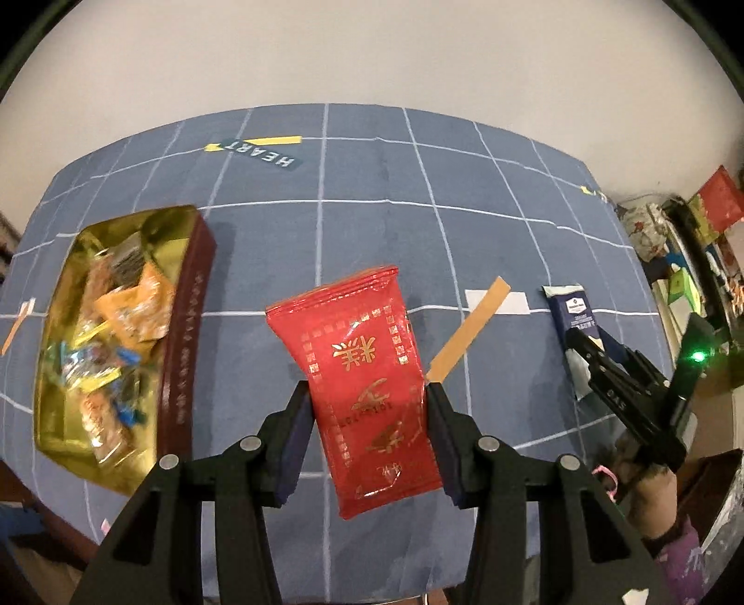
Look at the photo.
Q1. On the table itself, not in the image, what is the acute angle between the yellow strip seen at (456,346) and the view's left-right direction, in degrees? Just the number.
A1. 47

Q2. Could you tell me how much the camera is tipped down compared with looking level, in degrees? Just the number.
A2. 64

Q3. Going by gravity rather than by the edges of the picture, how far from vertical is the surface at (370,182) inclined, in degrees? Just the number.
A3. 90

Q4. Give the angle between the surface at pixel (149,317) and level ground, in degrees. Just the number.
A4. 53

